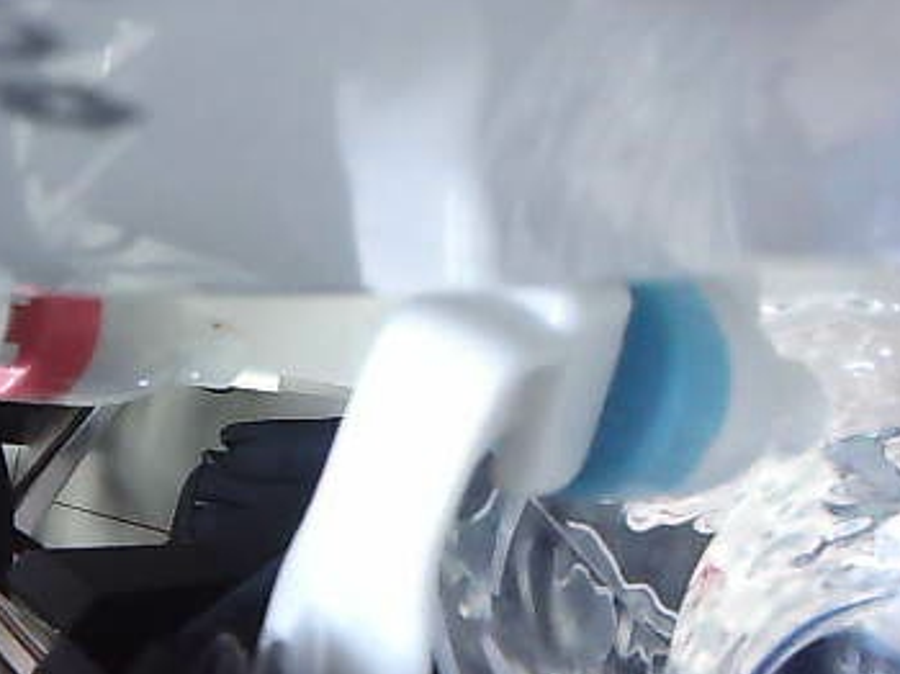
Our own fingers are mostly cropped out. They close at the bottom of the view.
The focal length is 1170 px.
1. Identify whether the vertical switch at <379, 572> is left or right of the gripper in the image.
right
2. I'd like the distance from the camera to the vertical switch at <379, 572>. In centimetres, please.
9.4
